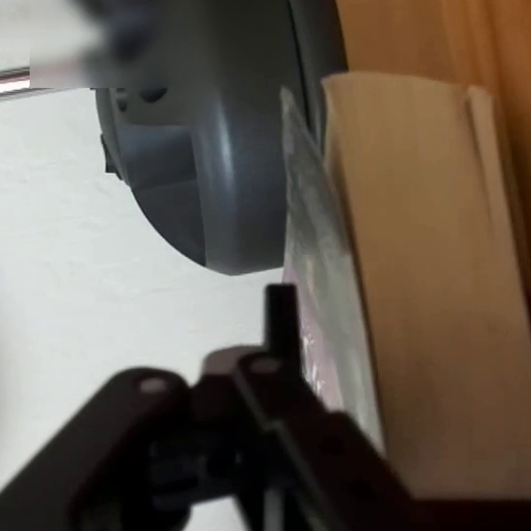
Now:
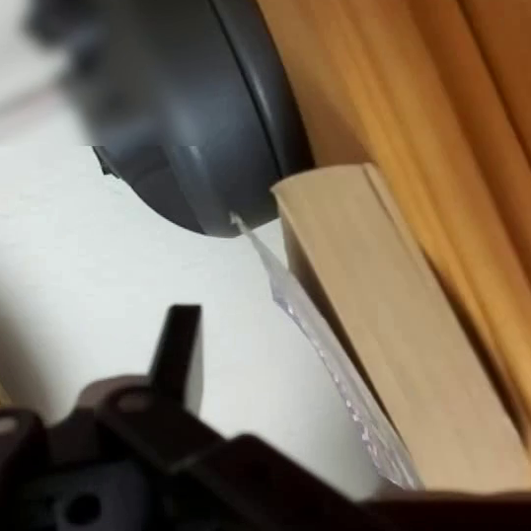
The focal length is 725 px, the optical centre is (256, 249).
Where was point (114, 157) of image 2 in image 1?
[127, 154]
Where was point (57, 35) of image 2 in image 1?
[106, 6]
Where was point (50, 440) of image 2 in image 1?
on the gripper
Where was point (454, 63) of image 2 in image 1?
out of view
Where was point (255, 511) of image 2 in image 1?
on the gripper
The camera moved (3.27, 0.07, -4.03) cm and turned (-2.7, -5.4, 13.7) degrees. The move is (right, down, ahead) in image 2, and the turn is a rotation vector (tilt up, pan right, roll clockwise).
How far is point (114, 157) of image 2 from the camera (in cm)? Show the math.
Match in image 1: (127, 154)
Lens distortion: small
With the camera's turn undone = (127, 154) rotated by (2.7, 5.4, -13.7) degrees = (173, 146)
Parallax in x = 173 − 114 = 59 px
Pixels from centre = 173 − 256 = -83 px
Depth = (focal length × move right − pixels from centre × move ahead) / parallax = (725 × 3.27 − (-83) × (-4.03)) / 59 = (2370.75 − 334.49) / 59 = 2036.26 / 59 = 34.5 cm
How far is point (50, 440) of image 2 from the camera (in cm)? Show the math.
Match in image 1: it moves with the camera, so can't triangulate
Depth by eye ≈ 11.2 cm
